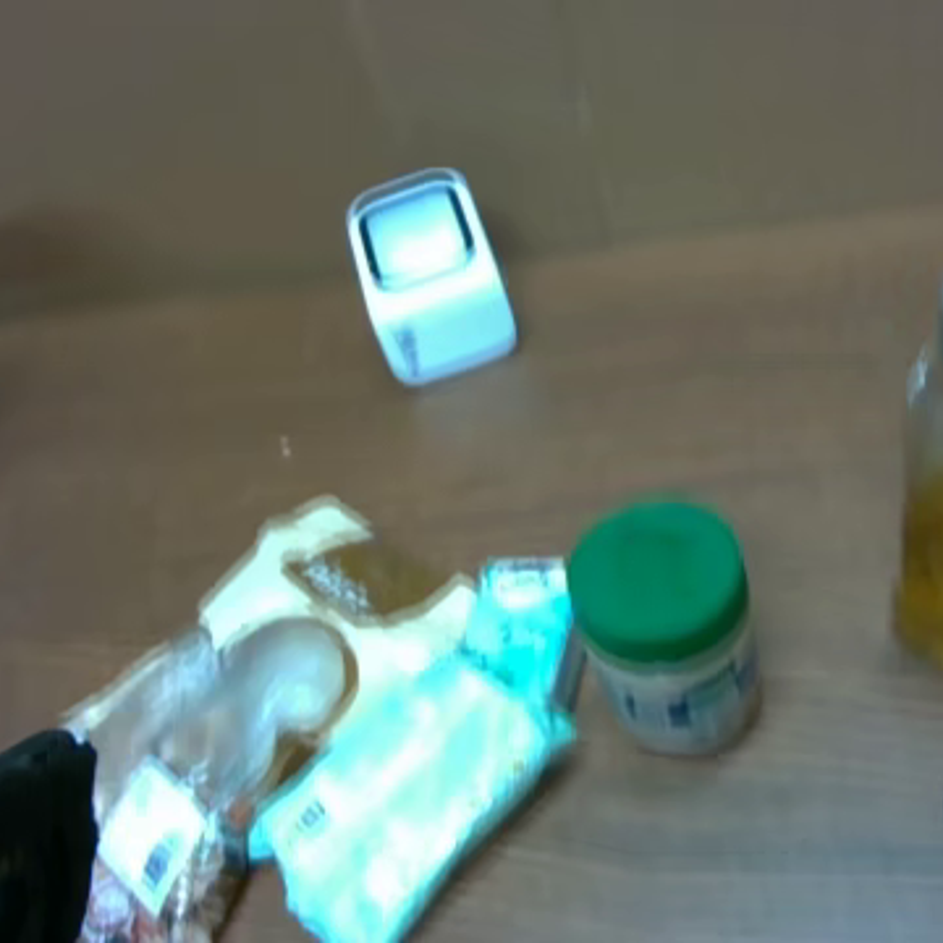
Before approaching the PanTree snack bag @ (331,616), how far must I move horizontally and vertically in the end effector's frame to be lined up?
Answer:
left by 103 mm, then down by 164 mm
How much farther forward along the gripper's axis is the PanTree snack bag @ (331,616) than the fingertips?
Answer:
269 mm
